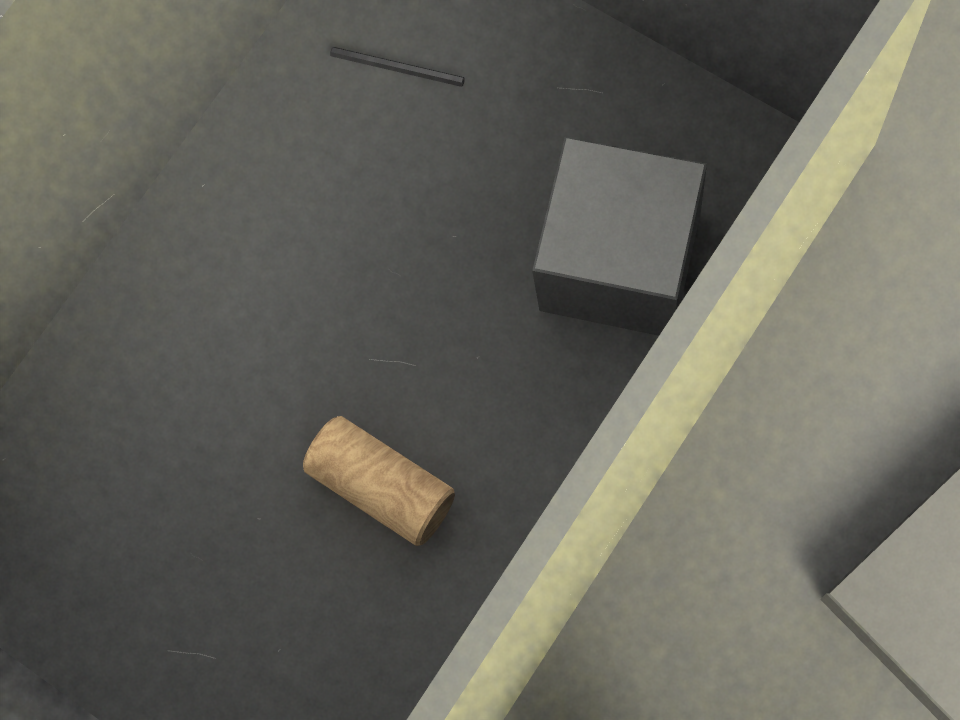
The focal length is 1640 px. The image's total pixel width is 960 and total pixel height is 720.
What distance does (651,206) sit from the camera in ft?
2.05

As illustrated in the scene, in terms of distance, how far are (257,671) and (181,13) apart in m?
0.26

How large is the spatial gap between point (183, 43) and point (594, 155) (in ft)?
0.57

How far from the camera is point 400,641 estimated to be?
2.124ft

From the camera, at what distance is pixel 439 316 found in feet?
2.23

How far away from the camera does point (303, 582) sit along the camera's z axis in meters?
0.66

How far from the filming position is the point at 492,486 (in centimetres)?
66.0

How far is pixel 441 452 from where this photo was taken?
66.5 centimetres

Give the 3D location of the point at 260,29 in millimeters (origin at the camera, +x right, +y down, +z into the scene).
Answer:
(-96, -144, 717)

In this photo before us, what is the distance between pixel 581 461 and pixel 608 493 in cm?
3.9

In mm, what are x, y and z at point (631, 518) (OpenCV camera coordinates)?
(60, 62, 647)

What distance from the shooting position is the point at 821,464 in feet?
2.15

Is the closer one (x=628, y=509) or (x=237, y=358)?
(x=628, y=509)

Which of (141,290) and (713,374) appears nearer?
(713,374)

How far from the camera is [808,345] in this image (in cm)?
66.7

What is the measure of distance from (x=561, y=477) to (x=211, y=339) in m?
0.16

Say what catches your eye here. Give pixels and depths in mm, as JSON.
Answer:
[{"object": "cylinder", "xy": [378, 480], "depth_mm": 637}]
